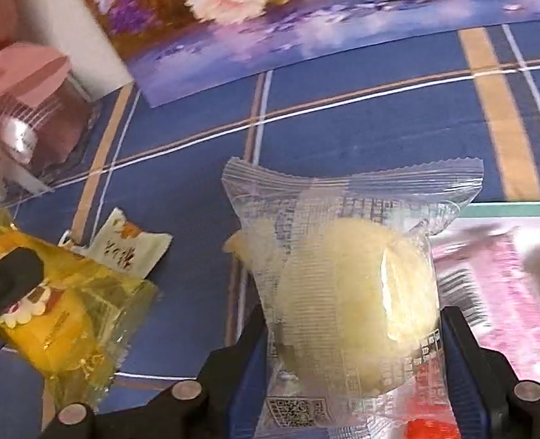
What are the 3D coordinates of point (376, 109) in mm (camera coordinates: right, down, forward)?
(84, -90, 307)

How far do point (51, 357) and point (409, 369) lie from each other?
0.457 feet

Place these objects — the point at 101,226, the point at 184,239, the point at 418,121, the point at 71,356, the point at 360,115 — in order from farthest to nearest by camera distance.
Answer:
the point at 101,226
the point at 184,239
the point at 360,115
the point at 418,121
the point at 71,356

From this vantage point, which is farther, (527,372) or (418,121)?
(418,121)

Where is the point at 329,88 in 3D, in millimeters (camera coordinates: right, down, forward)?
(51, -116, 341)

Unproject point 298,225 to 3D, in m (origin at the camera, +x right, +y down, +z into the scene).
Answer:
(0.008, 0.002, 0.116)

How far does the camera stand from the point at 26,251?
0.503 feet

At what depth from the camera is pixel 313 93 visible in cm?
34.7

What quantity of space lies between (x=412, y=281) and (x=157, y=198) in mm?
319

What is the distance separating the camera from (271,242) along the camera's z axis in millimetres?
121

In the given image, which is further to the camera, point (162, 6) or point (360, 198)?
point (162, 6)

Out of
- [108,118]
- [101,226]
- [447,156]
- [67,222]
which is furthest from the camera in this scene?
[108,118]

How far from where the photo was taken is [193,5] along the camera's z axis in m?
0.343

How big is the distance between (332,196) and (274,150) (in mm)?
225

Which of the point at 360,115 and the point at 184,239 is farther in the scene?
the point at 184,239

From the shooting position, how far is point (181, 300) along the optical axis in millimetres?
311

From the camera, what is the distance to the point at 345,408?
9.6 centimetres

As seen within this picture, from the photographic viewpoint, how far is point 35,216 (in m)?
0.491

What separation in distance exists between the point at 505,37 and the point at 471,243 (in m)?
0.218

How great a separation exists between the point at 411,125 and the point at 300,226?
0.685ft

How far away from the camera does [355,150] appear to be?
297 millimetres

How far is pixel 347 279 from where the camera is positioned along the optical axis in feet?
0.323

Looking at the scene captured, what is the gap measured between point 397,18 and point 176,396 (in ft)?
1.143
